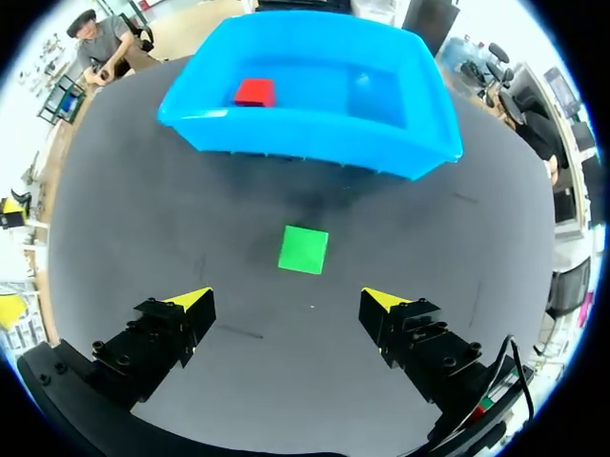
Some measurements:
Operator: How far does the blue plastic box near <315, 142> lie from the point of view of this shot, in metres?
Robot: Roughly 0.140m.
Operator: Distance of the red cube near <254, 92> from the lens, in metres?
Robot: Roughly 0.152m.
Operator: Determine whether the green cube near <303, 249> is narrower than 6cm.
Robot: Yes.
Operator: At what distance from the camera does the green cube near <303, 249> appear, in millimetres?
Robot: It's roughly 138mm from the lens.
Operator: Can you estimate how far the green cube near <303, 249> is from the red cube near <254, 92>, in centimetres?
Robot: About 14.3cm.
